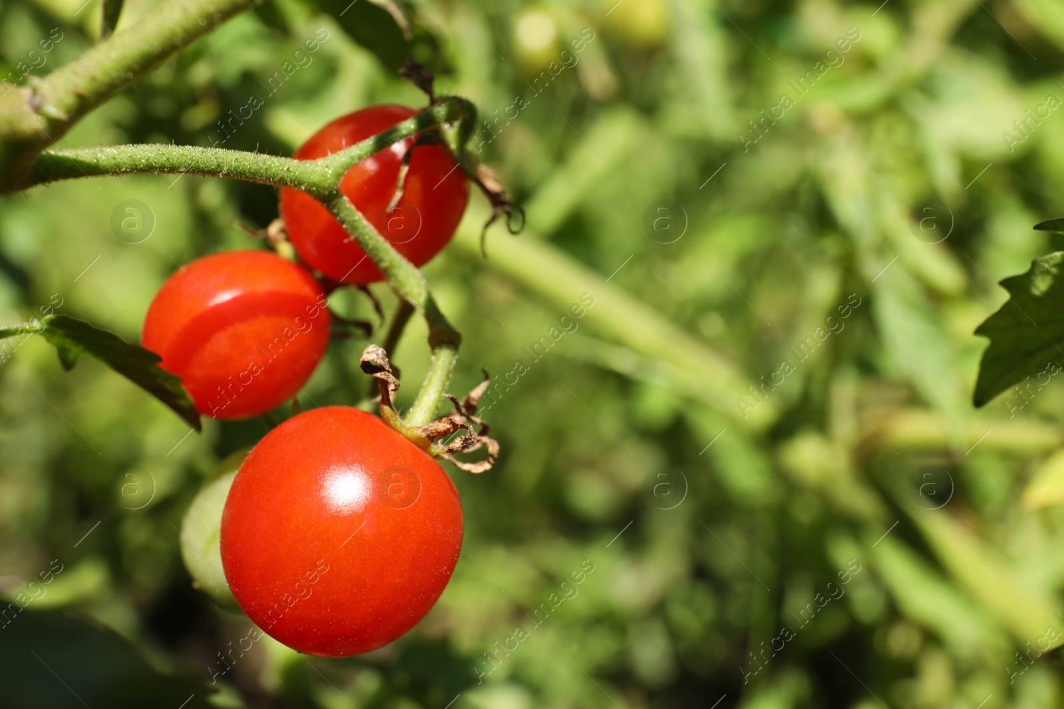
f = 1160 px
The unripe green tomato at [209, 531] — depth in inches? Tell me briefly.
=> About 5.5 inches from the camera.
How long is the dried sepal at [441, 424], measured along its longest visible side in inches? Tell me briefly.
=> 0.7 inches.
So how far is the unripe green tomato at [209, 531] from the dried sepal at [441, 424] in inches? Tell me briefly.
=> Straight line: 1.4 inches.
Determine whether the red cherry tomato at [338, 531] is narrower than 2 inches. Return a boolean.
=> True
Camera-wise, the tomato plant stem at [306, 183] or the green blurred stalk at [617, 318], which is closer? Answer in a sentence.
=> It's the tomato plant stem.
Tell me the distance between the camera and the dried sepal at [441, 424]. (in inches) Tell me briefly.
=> 4.9 inches from the camera.
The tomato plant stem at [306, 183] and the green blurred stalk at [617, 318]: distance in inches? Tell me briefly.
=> ~4.2 inches
